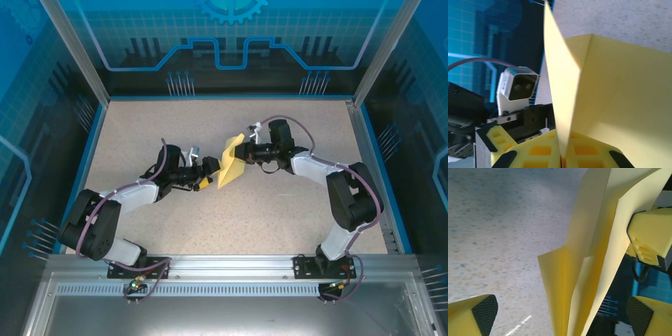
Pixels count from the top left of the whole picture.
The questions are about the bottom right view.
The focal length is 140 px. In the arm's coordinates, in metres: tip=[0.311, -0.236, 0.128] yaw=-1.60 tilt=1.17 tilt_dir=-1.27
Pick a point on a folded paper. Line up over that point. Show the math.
Folded paper: pixel (595, 255)
Spot straight below the gripper: (461, 276)
Offset right in the image ≈ 0.011 m
Offset up in the image ≈ 0.032 m
Image right, in the arm's axes = (cos(yaw), sin(yaw)) = (cos(-1.60), sin(-1.60)) = (-0.029, -1.000)
Image up, in the arm's axes = (-sin(yaw), cos(yaw)) = (1.000, -0.029)
Move = offset right · image right + offset up · image up = 0.011 · (-0.029, -1.000) + 0.032 · (1.000, -0.029) = (0.032, -0.012) m
New position = tip + move = (0.311, -0.236) + (0.032, -0.012) = (0.343, -0.248) m
Distance to move = √(0.032² + (-0.012)²) = 0.034 m
Lined up before moving (within 0.02 m)? 0.034 ≥ 0.02, so no
